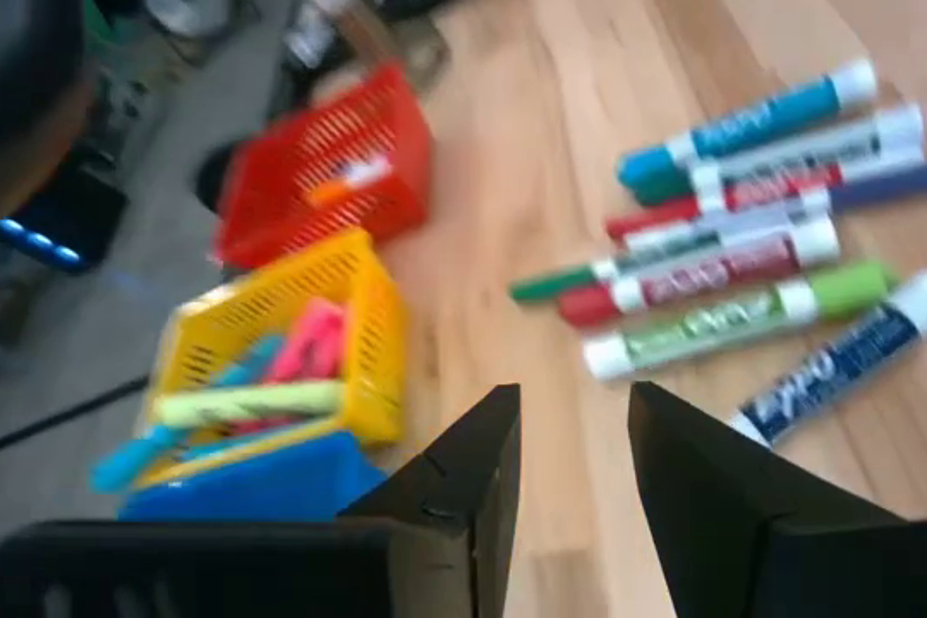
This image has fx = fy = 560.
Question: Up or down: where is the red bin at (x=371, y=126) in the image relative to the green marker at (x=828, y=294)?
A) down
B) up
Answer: B

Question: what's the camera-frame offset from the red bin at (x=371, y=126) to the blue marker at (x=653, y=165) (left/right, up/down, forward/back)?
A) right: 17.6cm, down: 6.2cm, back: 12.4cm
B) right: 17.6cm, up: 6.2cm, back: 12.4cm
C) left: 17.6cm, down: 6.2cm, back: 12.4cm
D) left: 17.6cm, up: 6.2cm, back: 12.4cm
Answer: A

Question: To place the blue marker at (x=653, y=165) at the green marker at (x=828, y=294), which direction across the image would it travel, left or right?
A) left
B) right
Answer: B

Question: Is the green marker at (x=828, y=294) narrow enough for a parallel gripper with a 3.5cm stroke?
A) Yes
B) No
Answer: A

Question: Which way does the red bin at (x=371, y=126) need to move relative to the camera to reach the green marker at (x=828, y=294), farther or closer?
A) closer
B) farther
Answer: A

